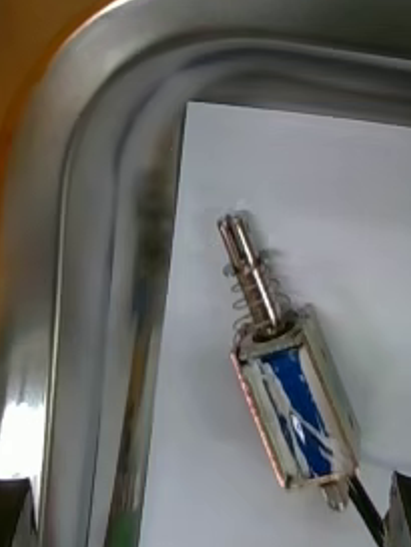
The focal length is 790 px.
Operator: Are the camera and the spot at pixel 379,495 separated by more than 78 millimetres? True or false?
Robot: true
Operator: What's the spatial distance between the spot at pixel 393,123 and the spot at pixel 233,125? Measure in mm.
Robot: 29 millimetres
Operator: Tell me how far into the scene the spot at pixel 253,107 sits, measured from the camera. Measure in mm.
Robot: 141 millimetres
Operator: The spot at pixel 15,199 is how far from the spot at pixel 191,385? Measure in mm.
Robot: 63 millimetres
